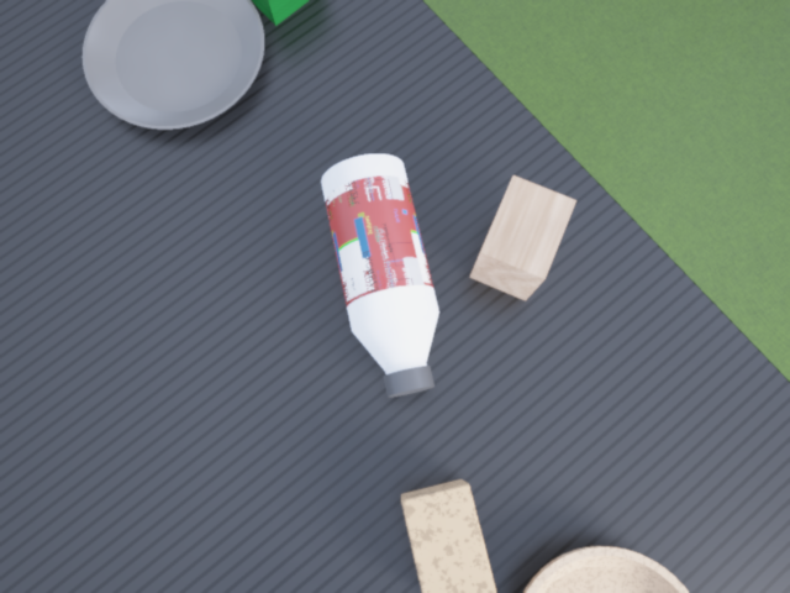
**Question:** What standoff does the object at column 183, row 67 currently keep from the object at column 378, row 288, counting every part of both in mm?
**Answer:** 99 millimetres

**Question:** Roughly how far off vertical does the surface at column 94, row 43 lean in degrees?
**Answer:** 57°

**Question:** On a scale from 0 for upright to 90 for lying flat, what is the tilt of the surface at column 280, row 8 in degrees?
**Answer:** 0°

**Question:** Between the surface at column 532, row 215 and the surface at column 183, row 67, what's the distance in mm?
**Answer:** 290 millimetres

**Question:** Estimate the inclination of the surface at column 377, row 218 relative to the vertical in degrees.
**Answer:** 86°

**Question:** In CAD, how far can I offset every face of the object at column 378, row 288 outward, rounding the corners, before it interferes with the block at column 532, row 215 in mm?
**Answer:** 30 millimetres

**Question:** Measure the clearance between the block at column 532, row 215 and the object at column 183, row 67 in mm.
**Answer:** 204 millimetres

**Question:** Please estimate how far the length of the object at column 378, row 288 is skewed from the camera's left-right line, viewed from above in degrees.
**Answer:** 78°

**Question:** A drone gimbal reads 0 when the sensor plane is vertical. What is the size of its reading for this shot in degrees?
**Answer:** 77°

